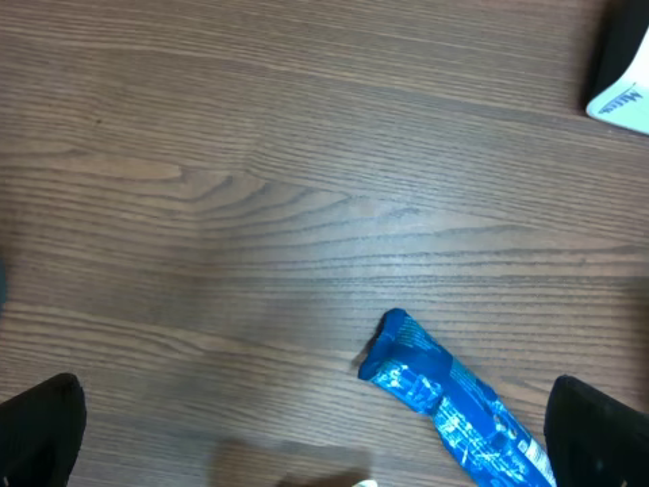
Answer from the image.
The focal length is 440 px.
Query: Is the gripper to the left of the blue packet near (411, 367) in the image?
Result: Yes.
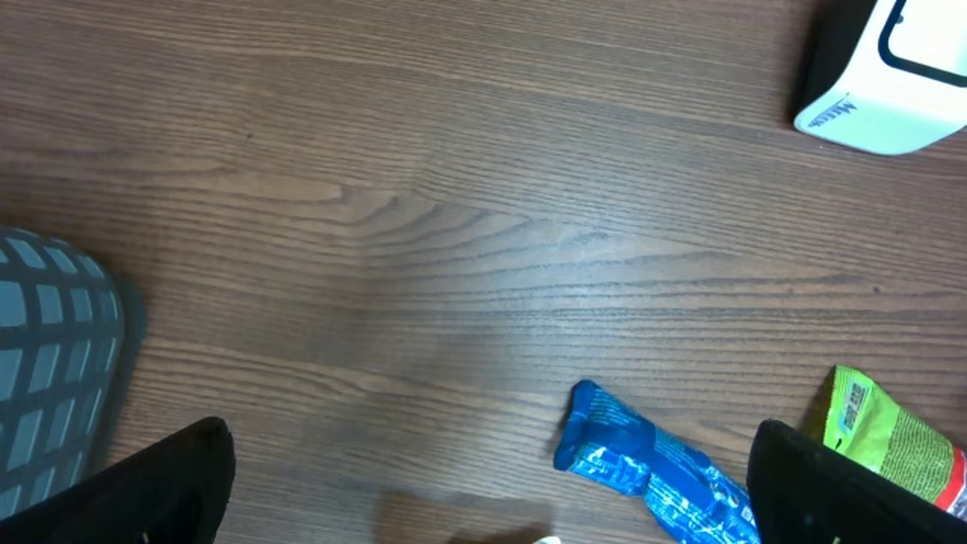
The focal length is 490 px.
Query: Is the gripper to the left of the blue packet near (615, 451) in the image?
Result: Yes.
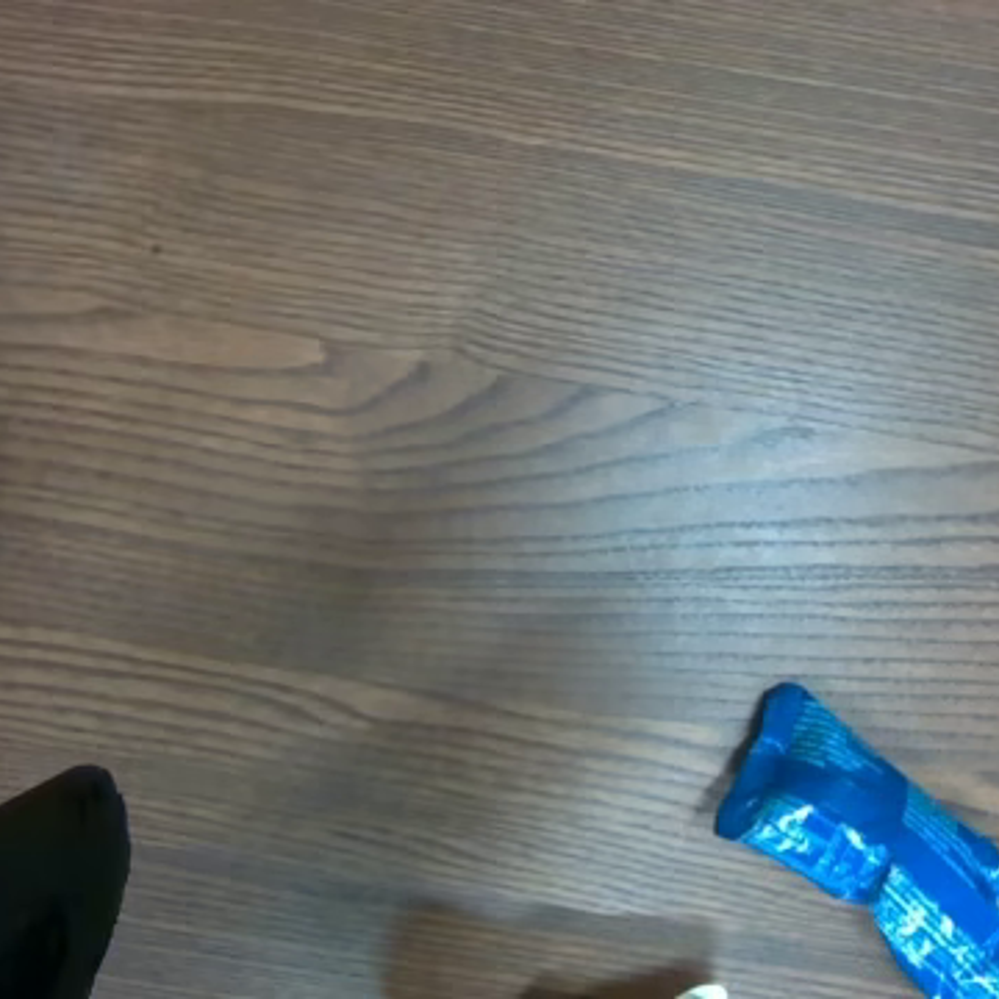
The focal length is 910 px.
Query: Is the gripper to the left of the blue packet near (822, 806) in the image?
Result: Yes.
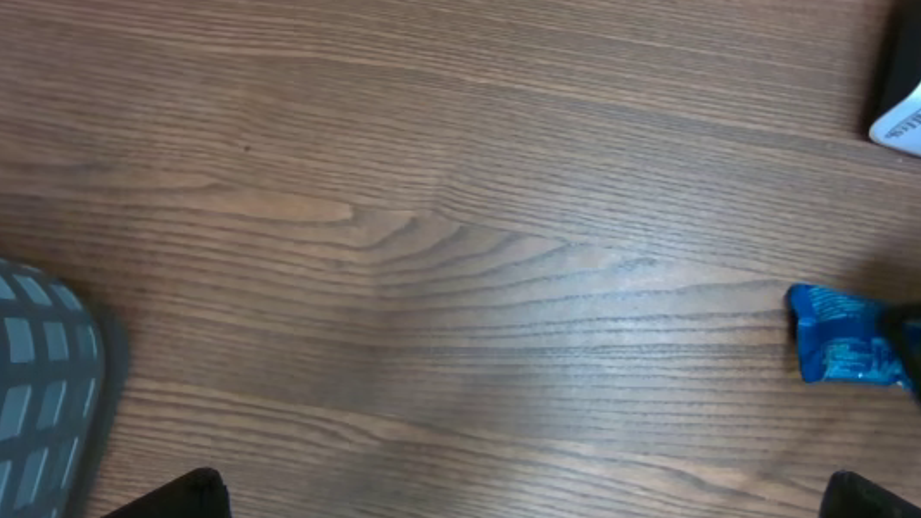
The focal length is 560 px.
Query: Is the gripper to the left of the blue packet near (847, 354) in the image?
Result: Yes.
